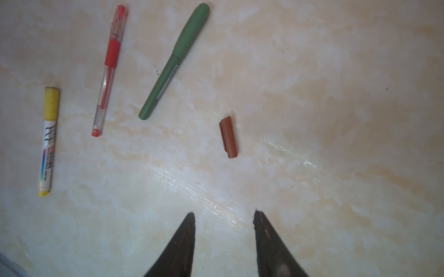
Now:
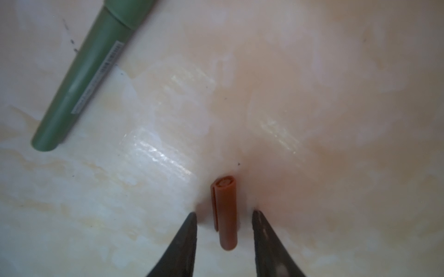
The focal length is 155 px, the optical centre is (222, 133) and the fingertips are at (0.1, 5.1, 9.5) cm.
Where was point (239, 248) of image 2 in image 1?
[239, 156]
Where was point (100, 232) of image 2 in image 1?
[163, 168]
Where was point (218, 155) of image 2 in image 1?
[221, 108]
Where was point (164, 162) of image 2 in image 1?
[195, 118]
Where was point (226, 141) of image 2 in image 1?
[224, 100]
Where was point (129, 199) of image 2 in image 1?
[179, 142]
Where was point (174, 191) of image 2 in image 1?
[202, 133]
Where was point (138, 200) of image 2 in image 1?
[183, 143]
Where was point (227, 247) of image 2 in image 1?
[232, 156]
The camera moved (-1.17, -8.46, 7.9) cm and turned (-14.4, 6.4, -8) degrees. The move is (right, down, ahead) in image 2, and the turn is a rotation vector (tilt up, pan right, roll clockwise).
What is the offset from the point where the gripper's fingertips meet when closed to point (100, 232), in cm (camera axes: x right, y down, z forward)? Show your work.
Match in image 1: (163, 168)
Lens distortion: small
Without the rotation = (163, 168) rotated by (14.4, -6.4, 8) degrees = (142, 119)
Shift in y = 119 - 232 = -113 px
Pixels from centre = 119 - 133 = -14 px
Depth = (focal length * move down - pixels from centre * move ahead) / shift = (155 * (-8.46) - (-14) * 7.9) / (-113) = (-1311.3 - (-110.6)) / (-113) = -1200.7 / (-113) = 10.6 cm
Right of the camera ≈ -8.4 cm
Down from the camera ≈ 6.3 cm
From the fingertips = (right, down, depth) - fingertips = (-8.4, 6.3, 10.6) - (0.1, 5.1, 9.5) = (-8.5, 1.2, 1.1) cm
Is that point where the fingertips would close? no
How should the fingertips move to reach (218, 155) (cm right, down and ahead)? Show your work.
Match in image 1: (221, 108)
Lens distortion: small
Without the rotation = (221, 108) rotated by (14.4, -6.4, 8) degrees = (209, 64)
Shift in y = 64 - 155 = -91 px
Pixels from centre = 64 - 133 = -69 px
Depth = (focal length * move down - pixels from centre * move ahead) / shift = (155 * (-8.46) - (-69) * 7.9) / (-91) = (-1311.3 - (-545.1)) / (-91) = -766.2 / (-91) = 8.4 cm
Right of the camera = (x - centre x) * depth / focal length = (218 - 222) * 8.4 / 155 = -0.2 cm
Down from the camera = (y - centre y) * depth / focal length = (155 - 133) * 8.4 / 155 = 1.2 cm
From the fingertips = (right, down, depth) - fingertips = (-0.2, 1.2, 8.4) - (0.1, 5.1, 9.5) = (-0.3, -3.9, -1.1) cm
Is that point where the fingertips would close? no
